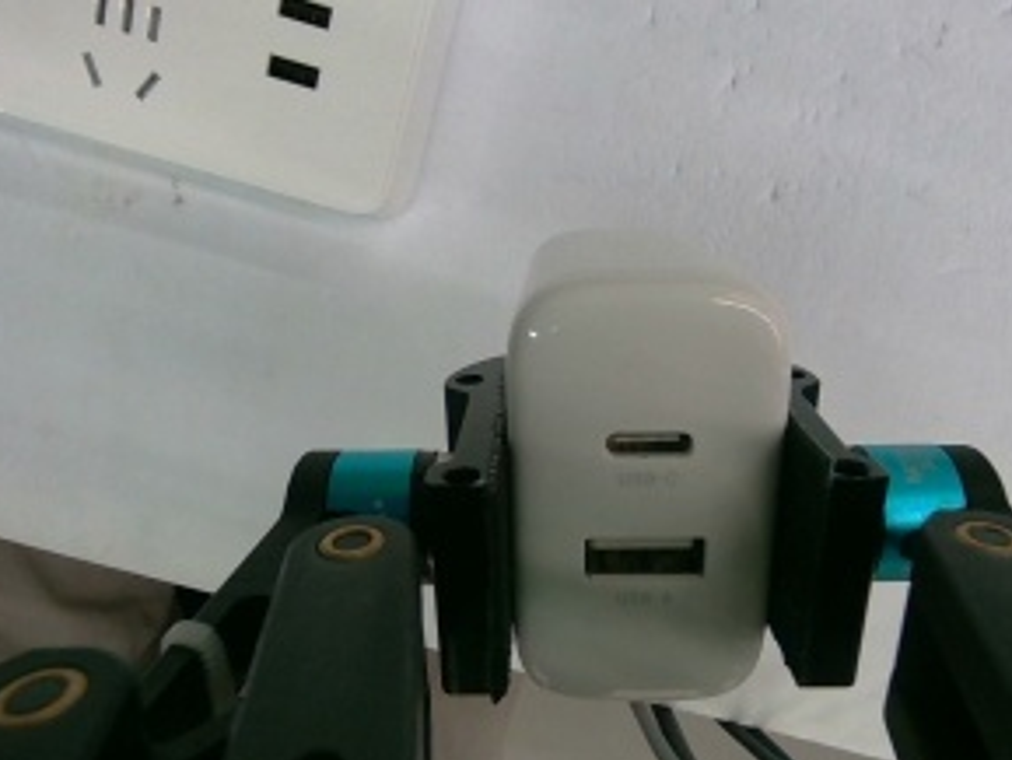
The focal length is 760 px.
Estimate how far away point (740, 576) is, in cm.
9.7
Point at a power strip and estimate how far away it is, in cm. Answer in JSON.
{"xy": [264, 92], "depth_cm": 18.4}
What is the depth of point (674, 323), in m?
0.09
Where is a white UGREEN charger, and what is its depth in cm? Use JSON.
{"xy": [649, 362], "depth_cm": 9.0}
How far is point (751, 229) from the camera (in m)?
0.22
